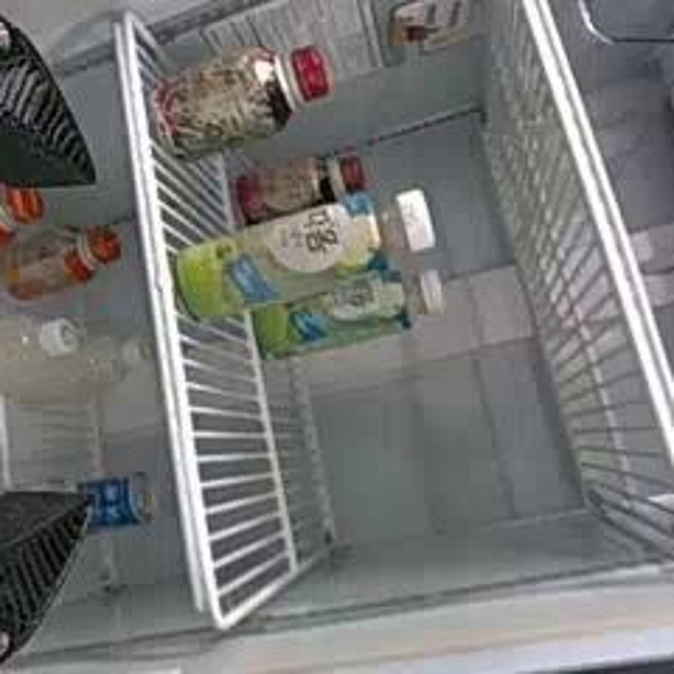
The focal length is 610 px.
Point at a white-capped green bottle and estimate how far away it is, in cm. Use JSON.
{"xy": [369, 310], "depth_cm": 54.6}
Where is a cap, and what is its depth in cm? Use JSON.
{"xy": [57, 332], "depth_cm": 50.9}
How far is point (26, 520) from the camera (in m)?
0.150
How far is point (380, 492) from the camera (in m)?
0.690
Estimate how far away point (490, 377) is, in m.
0.681
